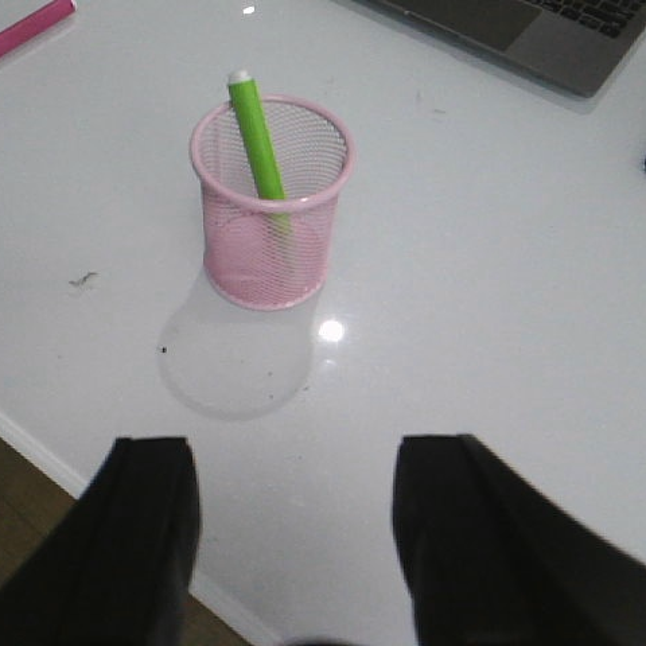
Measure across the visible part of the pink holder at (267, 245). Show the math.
Actual span: about 7.5 cm
Edge pixels: (203, 211), (338, 194)
Span in pixels = sqrt((338 - 203)^2 + (211 - 194)^2) = 136 px
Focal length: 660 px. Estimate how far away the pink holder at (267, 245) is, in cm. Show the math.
Distance = focal length * actual span / span in pixels = 660 * 7.5 / 136 = 36.4 cm
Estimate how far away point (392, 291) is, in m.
0.43
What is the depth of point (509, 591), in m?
0.08
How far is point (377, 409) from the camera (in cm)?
38.0
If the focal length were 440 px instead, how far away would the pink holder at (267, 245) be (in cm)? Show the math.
Distance = focal length * actual span / span in pixels = 440 * 7.5 / 136 = 24.3 cm
